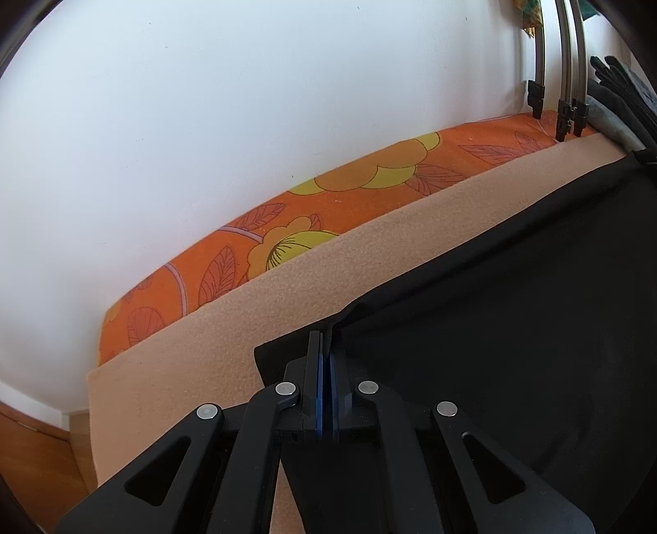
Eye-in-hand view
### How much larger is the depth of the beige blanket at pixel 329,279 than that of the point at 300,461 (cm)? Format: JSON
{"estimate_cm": 5.6}

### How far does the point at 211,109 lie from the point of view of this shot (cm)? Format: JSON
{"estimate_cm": 14.4}

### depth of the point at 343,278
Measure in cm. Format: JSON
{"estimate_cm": 15.2}

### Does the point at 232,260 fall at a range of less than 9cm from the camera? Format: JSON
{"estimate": false}

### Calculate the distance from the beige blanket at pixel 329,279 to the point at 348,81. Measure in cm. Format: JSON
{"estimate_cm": 15.5}

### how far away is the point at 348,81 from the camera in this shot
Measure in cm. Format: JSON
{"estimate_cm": 15.8}

